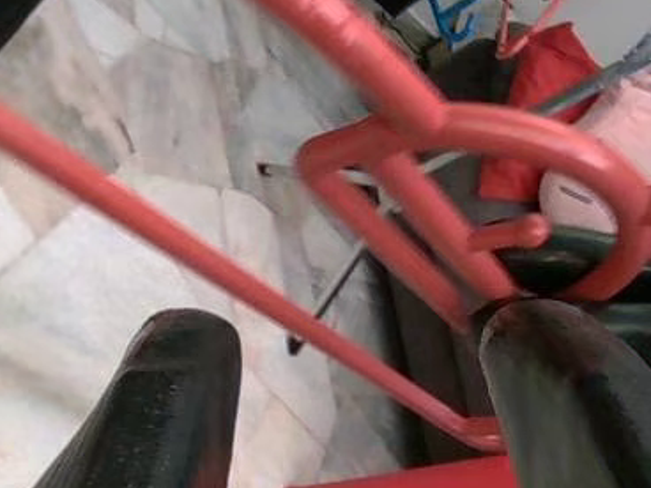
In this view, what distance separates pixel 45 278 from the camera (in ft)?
3.19

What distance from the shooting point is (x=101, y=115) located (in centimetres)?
118.3

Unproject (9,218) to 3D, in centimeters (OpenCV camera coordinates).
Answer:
(-43.1, -3.5, 96.7)

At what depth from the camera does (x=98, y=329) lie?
1.01 meters

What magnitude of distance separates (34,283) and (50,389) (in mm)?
149

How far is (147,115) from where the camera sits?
127.4cm

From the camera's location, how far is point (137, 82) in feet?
4.23

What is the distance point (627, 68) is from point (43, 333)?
916 millimetres

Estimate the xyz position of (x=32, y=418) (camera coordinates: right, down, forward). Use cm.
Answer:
(-37.0, 22.0, 87.6)

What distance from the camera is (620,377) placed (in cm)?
7.3

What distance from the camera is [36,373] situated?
0.91m

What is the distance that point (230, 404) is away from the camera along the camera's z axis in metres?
0.09

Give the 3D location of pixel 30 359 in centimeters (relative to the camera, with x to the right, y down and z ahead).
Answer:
(-38.3, 15.0, 90.7)

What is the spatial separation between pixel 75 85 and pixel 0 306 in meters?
0.43

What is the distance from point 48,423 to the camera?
890mm
